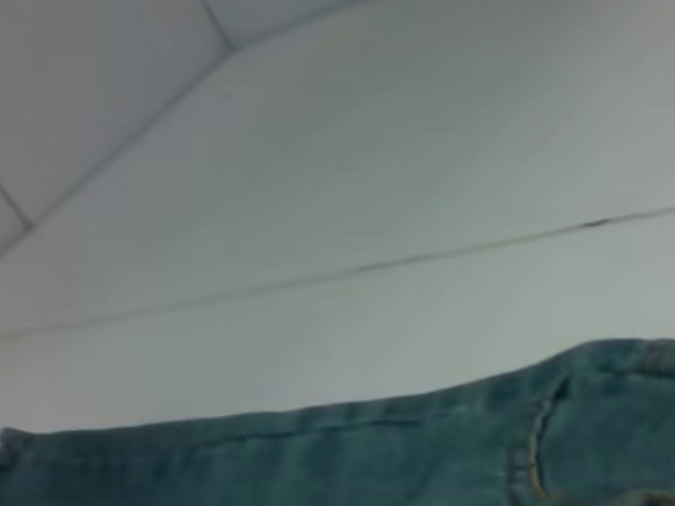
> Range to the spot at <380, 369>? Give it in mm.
About 501 mm.
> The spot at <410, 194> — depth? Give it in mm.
The camera is 672 mm from the spot at <410, 194>.
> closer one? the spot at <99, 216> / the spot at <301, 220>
It's the spot at <301, 220>.
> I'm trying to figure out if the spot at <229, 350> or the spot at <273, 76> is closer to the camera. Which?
The spot at <229, 350> sits closer.
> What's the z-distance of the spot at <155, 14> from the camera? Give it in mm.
The spot at <155, 14> sits about 1258 mm away.
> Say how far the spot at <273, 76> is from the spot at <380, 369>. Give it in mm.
Around 708 mm.
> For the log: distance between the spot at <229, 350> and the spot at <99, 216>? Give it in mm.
The distance is about 453 mm.
